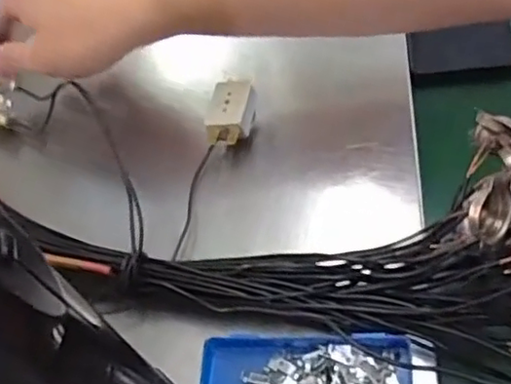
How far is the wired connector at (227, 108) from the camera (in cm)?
42.5
